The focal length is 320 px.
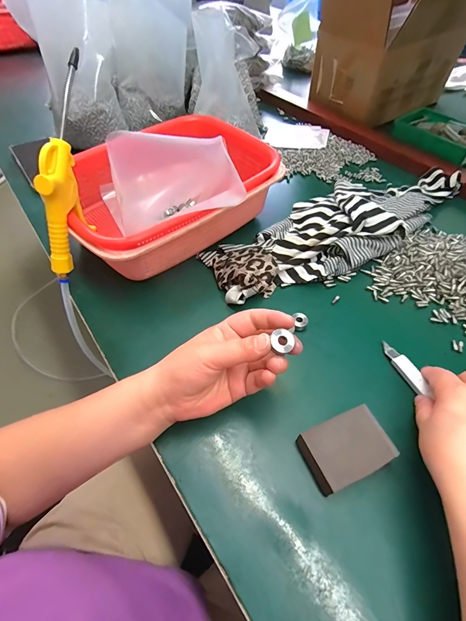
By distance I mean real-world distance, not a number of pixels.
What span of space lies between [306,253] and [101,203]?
312 mm

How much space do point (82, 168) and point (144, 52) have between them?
303 mm

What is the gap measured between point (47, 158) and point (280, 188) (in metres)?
0.373

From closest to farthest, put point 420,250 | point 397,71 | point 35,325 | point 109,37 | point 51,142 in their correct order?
1. point 51,142
2. point 420,250
3. point 109,37
4. point 397,71
5. point 35,325

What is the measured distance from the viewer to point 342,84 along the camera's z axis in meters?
0.649

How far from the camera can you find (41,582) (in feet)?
0.711

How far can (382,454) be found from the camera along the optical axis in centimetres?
26.3

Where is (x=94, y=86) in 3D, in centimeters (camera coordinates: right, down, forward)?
(-23.0, -37.3, 52.6)

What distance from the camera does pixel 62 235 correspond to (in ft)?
1.154

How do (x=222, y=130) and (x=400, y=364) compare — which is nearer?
(x=400, y=364)

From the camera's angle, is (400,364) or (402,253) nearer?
(400,364)

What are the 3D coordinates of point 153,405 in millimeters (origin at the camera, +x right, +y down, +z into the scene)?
(-67, 79, 266)

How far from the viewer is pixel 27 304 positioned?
4.071 ft

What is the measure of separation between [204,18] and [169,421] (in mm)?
549

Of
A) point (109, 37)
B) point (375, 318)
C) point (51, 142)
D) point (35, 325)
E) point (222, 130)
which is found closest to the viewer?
point (51, 142)

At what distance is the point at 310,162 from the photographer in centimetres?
58.7

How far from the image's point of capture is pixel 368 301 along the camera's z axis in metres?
0.397

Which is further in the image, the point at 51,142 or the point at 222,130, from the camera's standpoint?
the point at 222,130

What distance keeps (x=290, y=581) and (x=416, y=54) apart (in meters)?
0.838

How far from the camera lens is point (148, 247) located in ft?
1.140

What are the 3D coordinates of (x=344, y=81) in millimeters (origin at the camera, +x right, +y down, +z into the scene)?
(226, -464, 642)

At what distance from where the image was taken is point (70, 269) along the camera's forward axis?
371mm

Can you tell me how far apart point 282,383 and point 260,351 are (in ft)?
0.339
